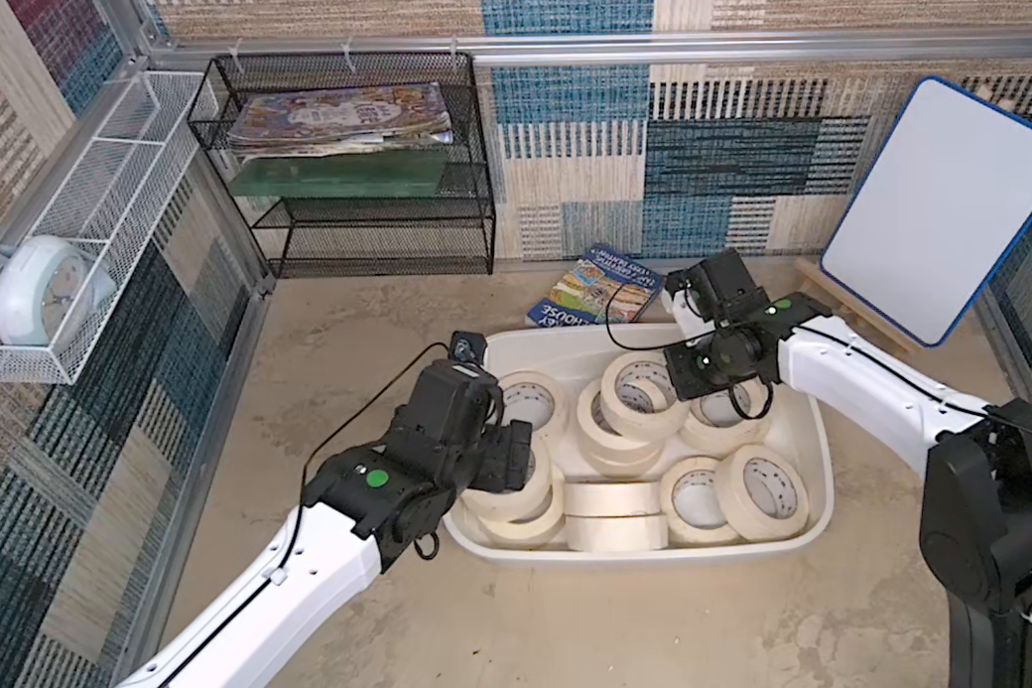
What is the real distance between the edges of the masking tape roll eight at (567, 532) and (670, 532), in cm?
11.7
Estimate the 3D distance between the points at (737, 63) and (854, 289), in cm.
35.6
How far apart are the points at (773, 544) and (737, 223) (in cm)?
56.4
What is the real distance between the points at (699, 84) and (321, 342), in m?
0.68
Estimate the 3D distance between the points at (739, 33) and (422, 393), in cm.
66.4
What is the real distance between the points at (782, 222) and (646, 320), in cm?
28.8
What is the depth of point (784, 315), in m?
0.70
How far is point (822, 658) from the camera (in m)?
0.84
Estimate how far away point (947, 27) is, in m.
0.97
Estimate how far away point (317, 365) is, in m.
1.14
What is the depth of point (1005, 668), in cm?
59.5
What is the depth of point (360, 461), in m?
0.56
